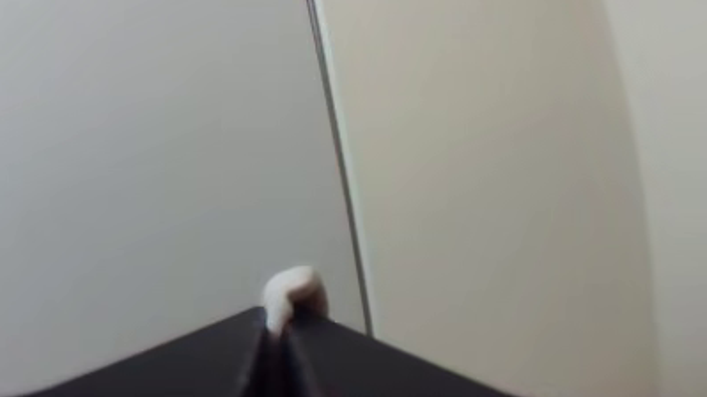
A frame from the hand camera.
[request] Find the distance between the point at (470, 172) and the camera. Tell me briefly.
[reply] Looks like 98.0 cm.
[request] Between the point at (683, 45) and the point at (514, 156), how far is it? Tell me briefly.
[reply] Looks like 63.4 cm.
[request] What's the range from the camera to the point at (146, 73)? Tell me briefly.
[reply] I'd estimate 63.6 cm.
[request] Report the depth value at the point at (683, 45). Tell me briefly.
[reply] I'd say 129.5 cm.
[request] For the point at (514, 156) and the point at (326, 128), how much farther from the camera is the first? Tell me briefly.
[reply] The point at (514, 156) sits 27.3 cm further back.
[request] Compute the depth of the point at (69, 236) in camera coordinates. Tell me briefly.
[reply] Somewhere near 56.8 cm.
